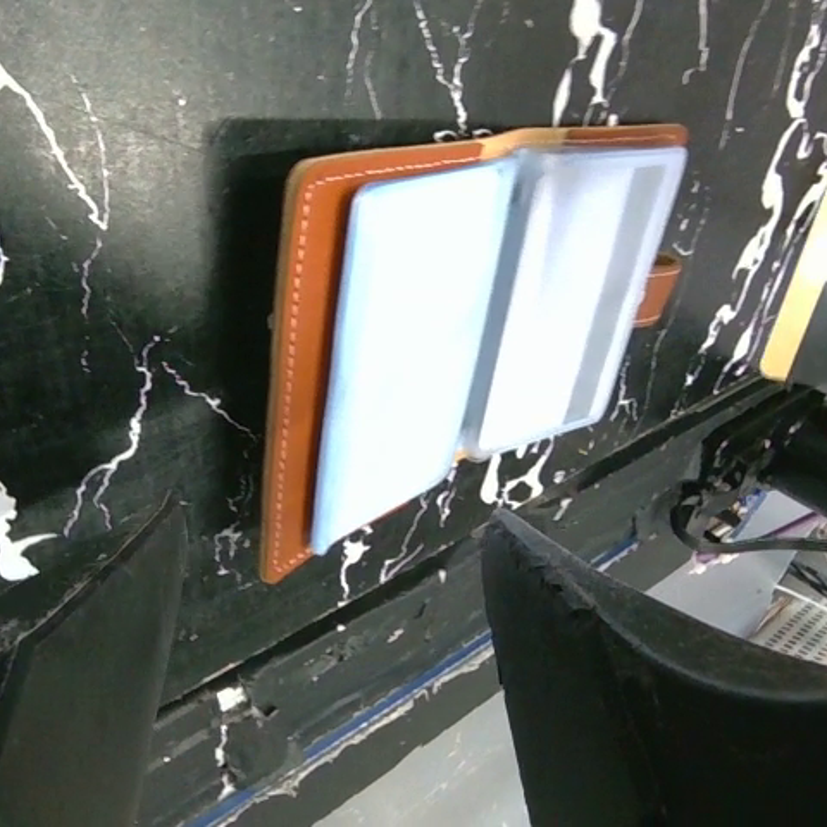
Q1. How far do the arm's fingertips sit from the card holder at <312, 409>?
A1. 28 millimetres from the fingertips.

